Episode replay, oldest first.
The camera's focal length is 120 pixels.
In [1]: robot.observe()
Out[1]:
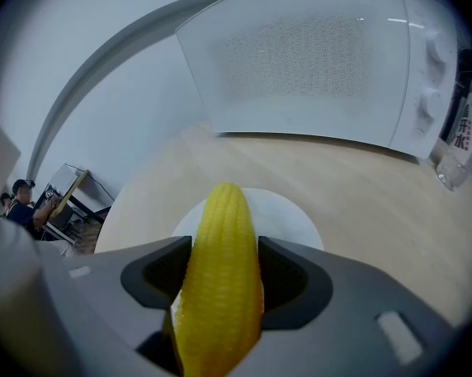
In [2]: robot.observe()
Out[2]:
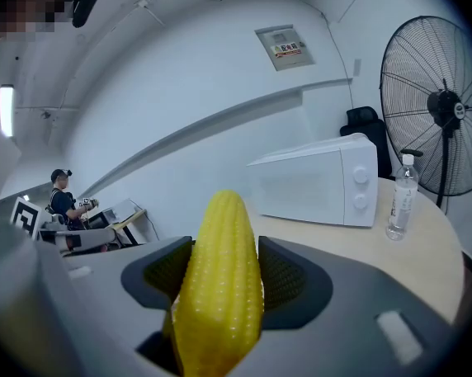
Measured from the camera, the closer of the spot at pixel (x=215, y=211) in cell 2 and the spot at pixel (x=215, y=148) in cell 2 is the spot at pixel (x=215, y=211) in cell 2.
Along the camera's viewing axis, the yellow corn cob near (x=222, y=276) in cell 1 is 69 millimetres out.
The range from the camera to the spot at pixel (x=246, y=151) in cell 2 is 1268 millimetres.
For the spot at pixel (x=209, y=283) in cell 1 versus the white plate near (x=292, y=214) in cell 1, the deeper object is the white plate near (x=292, y=214) in cell 1.
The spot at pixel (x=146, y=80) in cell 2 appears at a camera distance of 941 millimetres.
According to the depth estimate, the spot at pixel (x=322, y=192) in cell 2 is 350 millimetres from the camera.
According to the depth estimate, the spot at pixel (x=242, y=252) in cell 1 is 85 millimetres from the camera.
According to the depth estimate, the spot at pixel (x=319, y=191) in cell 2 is 356 millimetres from the camera.
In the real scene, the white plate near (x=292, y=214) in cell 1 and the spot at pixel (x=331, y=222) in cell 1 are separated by 45 millimetres, point to point.
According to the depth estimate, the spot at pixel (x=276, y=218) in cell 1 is 129 millimetres from the camera.
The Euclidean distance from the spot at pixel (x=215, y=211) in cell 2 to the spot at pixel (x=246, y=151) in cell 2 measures 1243 millimetres.
